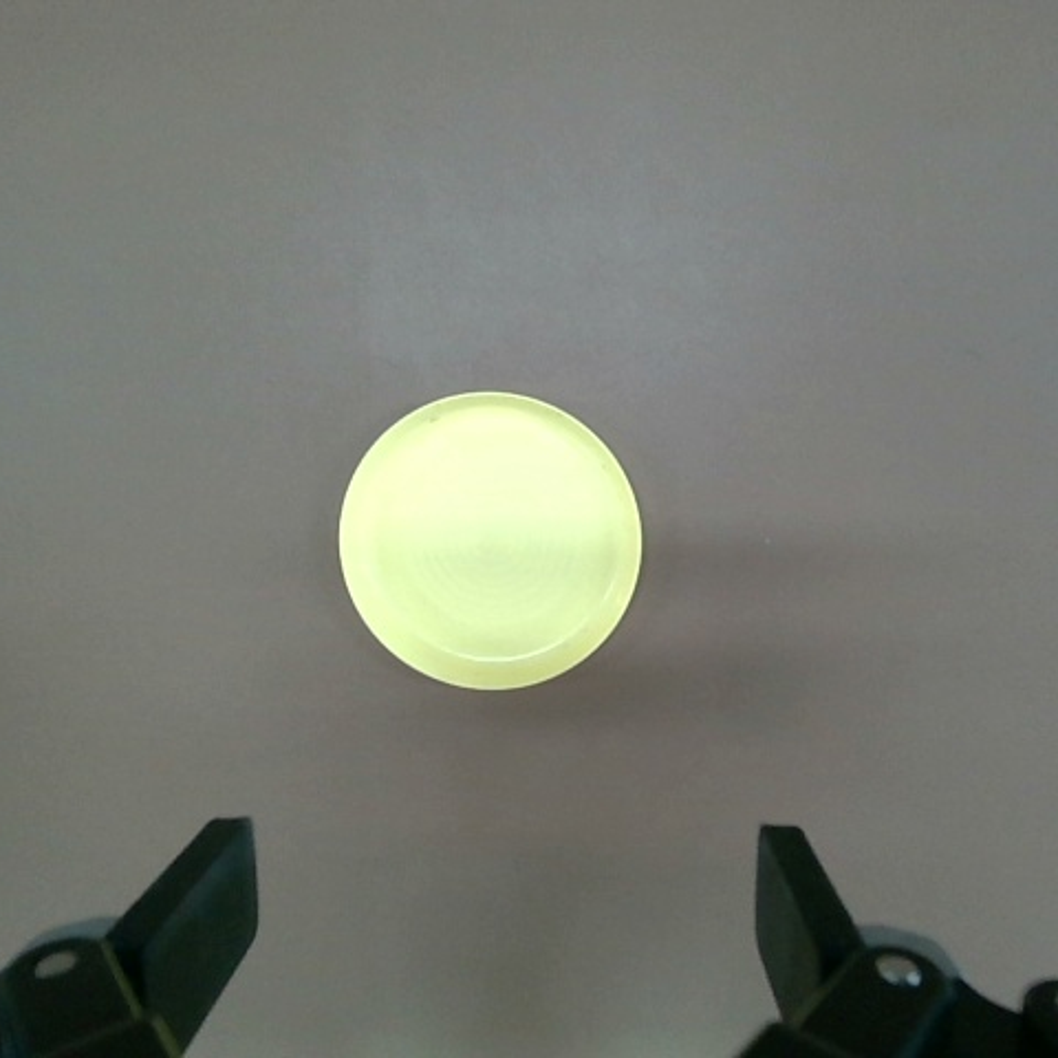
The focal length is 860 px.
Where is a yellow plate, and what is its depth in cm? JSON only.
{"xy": [488, 523], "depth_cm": 53.8}
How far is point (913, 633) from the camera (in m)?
0.547
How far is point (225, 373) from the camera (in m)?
0.527
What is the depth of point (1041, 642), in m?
0.546
